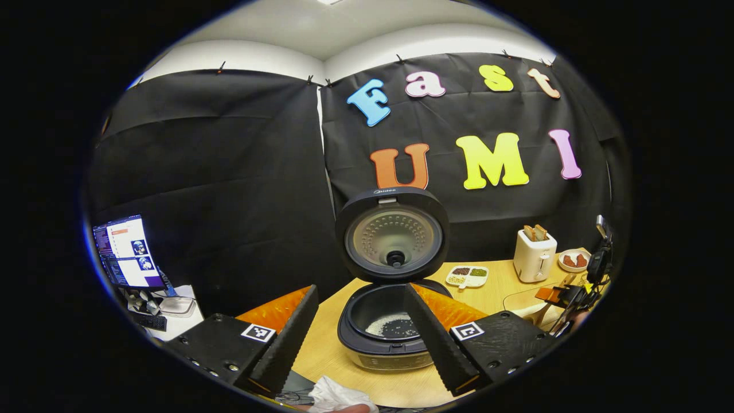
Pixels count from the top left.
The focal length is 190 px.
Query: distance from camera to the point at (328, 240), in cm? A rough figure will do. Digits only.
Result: 104
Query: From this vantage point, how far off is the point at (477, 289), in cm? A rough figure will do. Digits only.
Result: 42
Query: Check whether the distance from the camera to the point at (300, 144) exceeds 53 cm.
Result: Yes.
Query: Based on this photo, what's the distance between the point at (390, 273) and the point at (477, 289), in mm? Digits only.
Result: 312
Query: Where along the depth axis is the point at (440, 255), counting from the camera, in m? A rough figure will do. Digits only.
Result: 0.33
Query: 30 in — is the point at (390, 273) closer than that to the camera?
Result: Yes.
